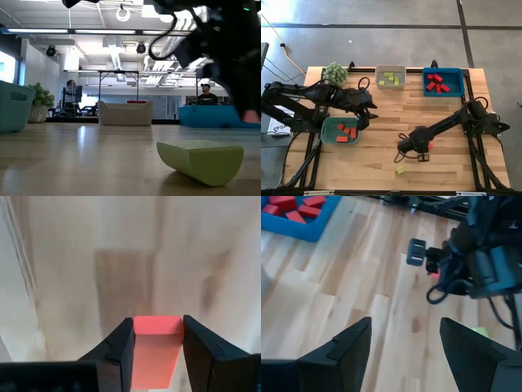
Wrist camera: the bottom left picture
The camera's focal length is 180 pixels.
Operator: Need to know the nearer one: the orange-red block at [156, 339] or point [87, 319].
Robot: The orange-red block at [156, 339].
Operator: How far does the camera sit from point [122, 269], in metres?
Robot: About 0.119 m.
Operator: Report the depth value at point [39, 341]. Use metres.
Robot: About 0.159 m.
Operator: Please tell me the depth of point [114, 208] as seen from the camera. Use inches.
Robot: About 4.0 in.
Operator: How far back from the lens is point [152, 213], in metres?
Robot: About 0.101 m.
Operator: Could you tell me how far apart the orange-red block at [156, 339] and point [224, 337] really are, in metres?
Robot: About 0.089 m.
